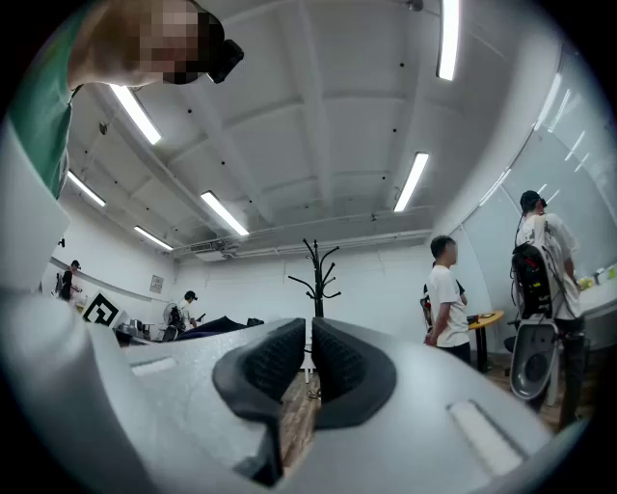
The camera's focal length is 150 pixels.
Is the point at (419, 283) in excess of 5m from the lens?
no

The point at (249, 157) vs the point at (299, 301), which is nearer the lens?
the point at (249, 157)

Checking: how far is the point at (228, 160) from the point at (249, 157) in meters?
approx. 0.42m

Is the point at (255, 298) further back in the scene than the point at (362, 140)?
yes

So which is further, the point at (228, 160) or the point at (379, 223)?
the point at (379, 223)

